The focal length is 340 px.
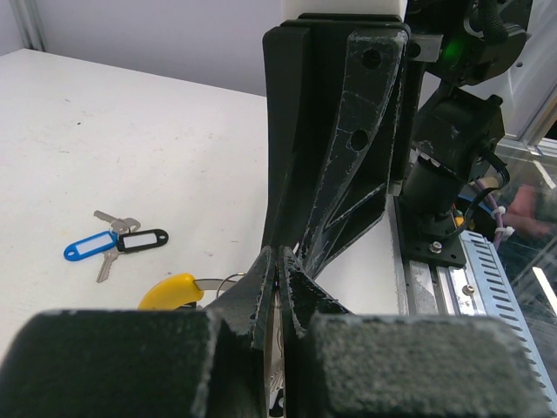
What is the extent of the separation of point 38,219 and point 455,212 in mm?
488

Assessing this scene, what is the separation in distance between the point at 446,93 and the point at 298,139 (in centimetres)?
25.9

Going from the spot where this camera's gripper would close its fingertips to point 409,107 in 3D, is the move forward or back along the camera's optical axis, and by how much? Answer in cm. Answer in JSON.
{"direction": "forward", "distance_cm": 2.0}

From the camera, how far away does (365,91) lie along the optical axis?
0.461ft

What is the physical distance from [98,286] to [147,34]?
55.7 centimetres

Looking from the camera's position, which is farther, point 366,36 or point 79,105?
point 79,105

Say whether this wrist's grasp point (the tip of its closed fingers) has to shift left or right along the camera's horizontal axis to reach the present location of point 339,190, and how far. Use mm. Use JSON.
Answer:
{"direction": "right", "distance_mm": 27}

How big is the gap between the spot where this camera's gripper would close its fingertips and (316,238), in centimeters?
1.9

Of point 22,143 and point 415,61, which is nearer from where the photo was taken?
point 415,61

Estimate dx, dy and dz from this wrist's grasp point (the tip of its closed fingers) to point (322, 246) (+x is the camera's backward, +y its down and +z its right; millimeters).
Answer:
(-17, -1, 21)

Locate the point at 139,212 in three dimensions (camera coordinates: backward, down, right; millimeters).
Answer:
(-364, 0, -149)

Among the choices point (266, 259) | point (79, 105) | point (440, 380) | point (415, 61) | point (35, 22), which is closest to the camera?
point (440, 380)

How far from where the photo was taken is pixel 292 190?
0.546 ft

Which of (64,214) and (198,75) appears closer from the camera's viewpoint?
(64,214)

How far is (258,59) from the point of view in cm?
64.3

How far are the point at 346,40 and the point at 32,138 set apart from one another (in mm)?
457

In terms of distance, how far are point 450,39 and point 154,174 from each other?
33.5 centimetres

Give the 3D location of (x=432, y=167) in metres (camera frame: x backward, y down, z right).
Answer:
(-0.379, -0.050, 0.172)

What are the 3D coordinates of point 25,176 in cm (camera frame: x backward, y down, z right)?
(-38.2, -4.1, -28.7)

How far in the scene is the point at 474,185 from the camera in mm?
437

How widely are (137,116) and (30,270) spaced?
29.9cm

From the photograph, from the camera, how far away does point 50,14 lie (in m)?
0.668

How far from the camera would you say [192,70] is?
26.80 inches

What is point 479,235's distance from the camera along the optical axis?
418 millimetres

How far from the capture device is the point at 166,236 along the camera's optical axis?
1.117 ft

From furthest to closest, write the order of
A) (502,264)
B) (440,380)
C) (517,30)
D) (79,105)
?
1. (79,105)
2. (502,264)
3. (517,30)
4. (440,380)

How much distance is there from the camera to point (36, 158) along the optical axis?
40.9cm
